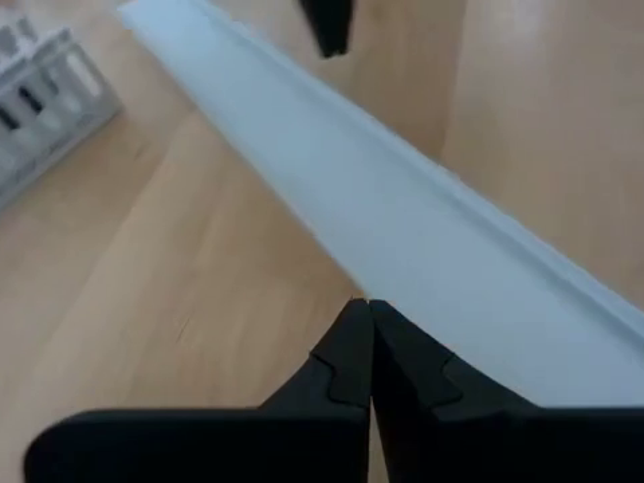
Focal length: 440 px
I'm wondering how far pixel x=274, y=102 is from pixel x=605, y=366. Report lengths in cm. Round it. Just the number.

18

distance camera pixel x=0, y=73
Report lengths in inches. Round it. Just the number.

8

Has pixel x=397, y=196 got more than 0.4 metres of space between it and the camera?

No.

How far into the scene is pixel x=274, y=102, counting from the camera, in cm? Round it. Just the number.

22

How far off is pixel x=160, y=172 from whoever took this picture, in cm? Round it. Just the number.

21

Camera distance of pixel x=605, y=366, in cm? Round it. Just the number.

11

